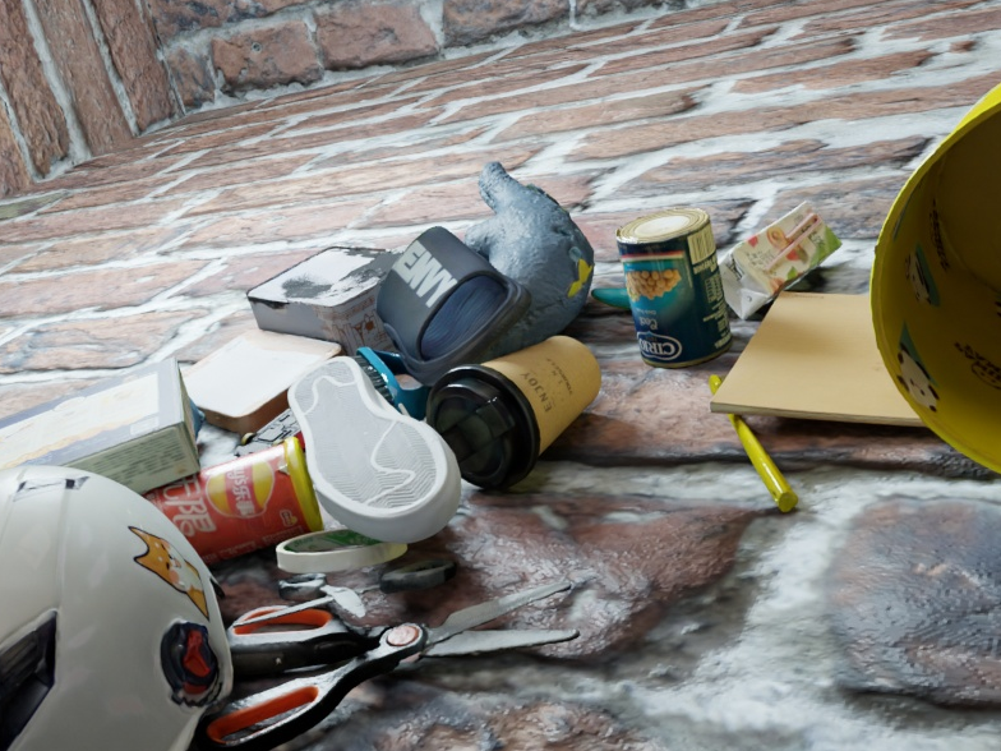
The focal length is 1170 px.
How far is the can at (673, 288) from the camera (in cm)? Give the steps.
Edge pixels: (660, 211), (689, 366)
Real size parallel to the image plane ≈ 12.7 cm
Size in pixels = √((689 − 660)² + (366 − 211)²) = 158 px
Depth = focal length × real size ÷ size in pixels = 1170 × 12.7 ÷ 158 = 94.0 cm
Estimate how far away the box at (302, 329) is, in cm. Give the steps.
Edge pixels: (185, 380), (396, 255)
Real size parallel to the image plane ≈ 24.5 cm
Size in pixels = √((396 − 185)² + (380 − 255)²) = 245 px
Depth = focal length × real size ÷ size in pixels = 1170 × 24.5 ÷ 245 = 117.0 cm
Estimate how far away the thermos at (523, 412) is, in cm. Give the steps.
Edge pixels: (451, 449), (594, 355)
Real size parallel to the image plane ≈ 12.5 cm
Size in pixels = √((594 − 451)² + (449 − 355)²) = 171 px
Depth = focal length × real size ÷ size in pixels = 1170 × 12.5 ÷ 171 = 85.5 cm
